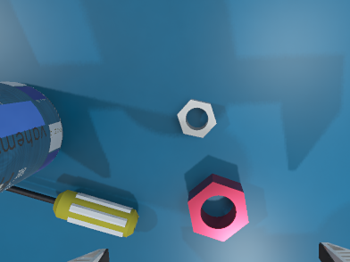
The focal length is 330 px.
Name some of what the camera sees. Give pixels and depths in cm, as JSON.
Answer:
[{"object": "nut", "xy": [217, 223], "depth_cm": 19.2}, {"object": "screwdriver", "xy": [88, 211], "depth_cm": 18.9}]

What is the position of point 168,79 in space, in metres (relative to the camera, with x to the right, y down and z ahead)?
(-0.003, -0.029, 0.191)

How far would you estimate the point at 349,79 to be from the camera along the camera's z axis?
7.12 inches

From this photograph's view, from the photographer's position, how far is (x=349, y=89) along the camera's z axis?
18.2 centimetres

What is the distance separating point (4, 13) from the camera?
7.61 inches

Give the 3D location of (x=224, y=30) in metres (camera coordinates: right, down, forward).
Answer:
(0.028, -0.055, 0.183)

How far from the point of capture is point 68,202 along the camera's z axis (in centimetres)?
19.1

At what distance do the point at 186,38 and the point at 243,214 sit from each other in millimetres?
104

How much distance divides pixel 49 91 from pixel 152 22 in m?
0.070

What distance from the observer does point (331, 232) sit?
196 mm

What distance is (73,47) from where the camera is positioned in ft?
0.632

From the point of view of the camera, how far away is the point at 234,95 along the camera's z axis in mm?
188

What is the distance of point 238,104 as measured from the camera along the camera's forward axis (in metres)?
0.189
